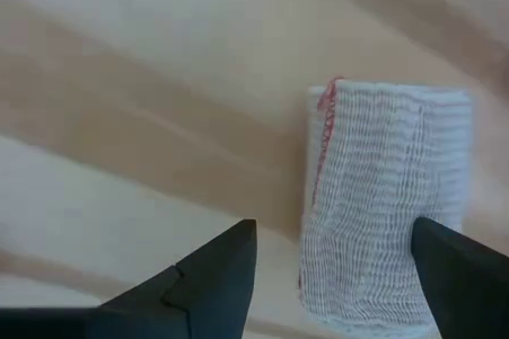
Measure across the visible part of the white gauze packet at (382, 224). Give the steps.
Physical size ≈ 7.7 cm
Edge pixels: (374, 338), (393, 85)
Size in pixels = √((393 - 374)² + (338 - 85)²) = 254 px
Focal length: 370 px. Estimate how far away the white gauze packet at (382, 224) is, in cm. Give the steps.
Distance = focal length × physical size / size in pixels = 370 × 7.7 / 254 = 11.2 cm
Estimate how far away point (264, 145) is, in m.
0.139
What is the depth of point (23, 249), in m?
0.124
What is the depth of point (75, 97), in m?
0.118
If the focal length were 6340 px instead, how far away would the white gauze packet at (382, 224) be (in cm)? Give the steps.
Distance = focal length × physical size / size in pixels = 6340 × 7.7 / 254 = 192.2 cm
